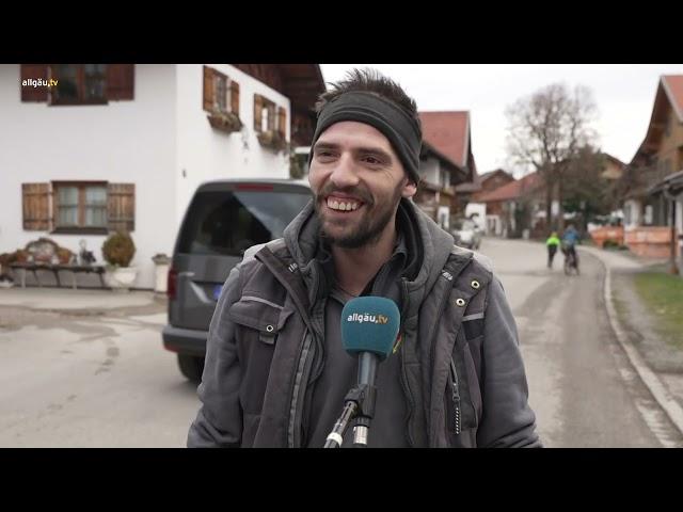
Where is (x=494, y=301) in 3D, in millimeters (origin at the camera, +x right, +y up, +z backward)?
(425, -126, -2004)

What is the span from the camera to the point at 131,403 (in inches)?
252

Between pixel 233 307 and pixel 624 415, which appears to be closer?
pixel 233 307

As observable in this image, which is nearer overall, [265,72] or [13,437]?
[13,437]

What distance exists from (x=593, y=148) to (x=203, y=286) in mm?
54131

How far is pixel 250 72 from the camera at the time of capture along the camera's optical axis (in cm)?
1900

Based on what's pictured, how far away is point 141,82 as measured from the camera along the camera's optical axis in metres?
11.9

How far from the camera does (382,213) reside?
2.01 m

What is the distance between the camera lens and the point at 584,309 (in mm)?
13898

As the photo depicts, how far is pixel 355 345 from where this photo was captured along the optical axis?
5.38ft

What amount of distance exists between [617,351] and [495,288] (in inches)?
317

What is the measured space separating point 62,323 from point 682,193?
18.4 m

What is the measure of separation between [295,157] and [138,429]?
58.5ft

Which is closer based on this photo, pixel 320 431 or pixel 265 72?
pixel 320 431

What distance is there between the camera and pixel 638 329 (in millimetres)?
10719

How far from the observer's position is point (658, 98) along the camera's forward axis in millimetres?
34719

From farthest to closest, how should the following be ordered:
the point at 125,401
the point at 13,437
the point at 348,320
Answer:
the point at 125,401 → the point at 13,437 → the point at 348,320

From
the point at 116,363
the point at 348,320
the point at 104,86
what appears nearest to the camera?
the point at 348,320

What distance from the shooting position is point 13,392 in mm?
6781

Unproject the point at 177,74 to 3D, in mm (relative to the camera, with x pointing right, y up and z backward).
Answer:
(-3207, 3562, -14141)

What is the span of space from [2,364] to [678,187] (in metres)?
18.7

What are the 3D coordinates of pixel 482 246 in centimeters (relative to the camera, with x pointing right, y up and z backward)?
(914, 59, -4672)

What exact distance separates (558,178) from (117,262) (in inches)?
1980
